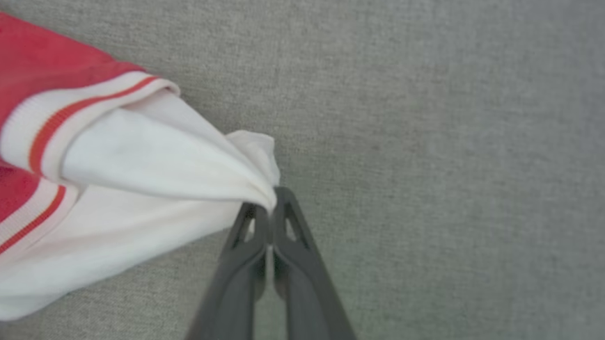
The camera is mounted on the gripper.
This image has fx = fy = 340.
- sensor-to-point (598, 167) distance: 16.2 cm.
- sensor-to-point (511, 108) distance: 15.8 cm.
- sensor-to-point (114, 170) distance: 10.3 cm.
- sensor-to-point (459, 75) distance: 15.7 cm.
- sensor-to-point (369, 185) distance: 14.6 cm.
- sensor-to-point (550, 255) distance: 15.4 cm.
